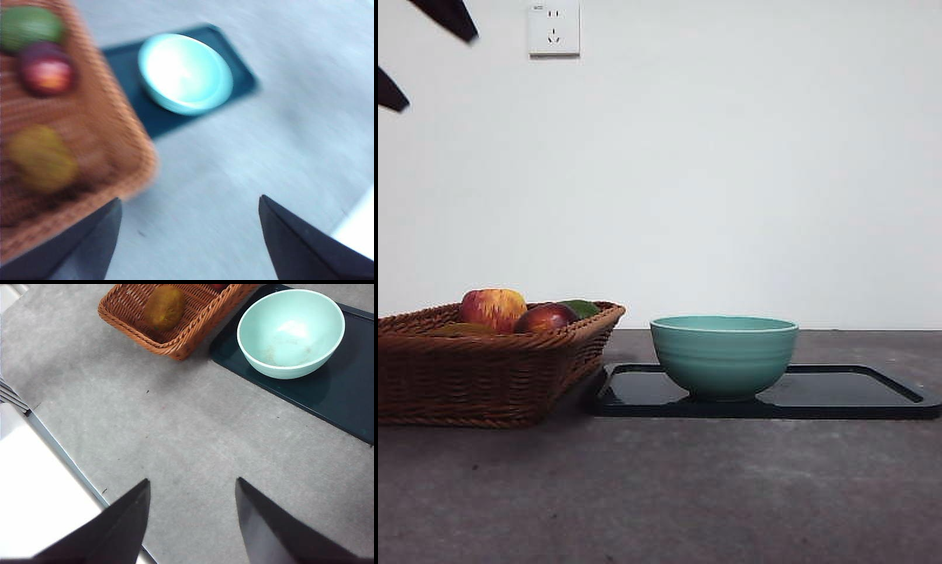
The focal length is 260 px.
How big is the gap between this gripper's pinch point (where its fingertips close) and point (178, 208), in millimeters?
219

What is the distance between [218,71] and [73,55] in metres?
0.197

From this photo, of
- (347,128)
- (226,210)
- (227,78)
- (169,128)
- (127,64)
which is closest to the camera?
(226,210)

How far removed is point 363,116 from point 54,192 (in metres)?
0.573

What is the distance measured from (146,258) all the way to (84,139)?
158mm

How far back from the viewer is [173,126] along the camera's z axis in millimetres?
381

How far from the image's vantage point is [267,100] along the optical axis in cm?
47.4

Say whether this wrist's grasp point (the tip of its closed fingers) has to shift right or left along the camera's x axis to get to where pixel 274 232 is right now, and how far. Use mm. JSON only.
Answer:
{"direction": "right", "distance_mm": 31}

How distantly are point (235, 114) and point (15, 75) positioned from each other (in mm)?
311

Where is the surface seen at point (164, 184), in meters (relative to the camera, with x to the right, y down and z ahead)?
(-0.035, 0.056, 0.341)

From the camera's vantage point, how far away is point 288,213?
103 millimetres

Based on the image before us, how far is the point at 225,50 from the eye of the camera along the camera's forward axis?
491mm

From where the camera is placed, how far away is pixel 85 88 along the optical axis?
32.9 cm

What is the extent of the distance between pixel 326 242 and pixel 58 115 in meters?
0.323

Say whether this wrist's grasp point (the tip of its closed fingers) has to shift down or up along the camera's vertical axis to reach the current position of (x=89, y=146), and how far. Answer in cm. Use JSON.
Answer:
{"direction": "up", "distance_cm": 2.2}

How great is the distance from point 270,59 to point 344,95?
178 mm

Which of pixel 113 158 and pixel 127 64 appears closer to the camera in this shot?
pixel 113 158

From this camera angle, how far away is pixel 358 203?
438mm

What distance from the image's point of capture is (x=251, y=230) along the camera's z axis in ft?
1.164

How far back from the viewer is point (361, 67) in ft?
2.049

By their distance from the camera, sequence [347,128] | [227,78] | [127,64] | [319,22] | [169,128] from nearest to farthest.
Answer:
[169,128], [127,64], [227,78], [347,128], [319,22]

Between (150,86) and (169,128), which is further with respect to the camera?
(169,128)

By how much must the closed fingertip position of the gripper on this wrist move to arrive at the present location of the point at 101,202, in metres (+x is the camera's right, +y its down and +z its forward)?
(-0.085, 0.029, 0.126)

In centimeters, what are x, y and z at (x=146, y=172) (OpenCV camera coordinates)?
(-4.6, 3.3, 27.6)

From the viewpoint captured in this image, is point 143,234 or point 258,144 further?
point 258,144

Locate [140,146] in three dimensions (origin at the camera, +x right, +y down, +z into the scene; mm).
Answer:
(-55, 6, 287)

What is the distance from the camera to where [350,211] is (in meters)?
0.426
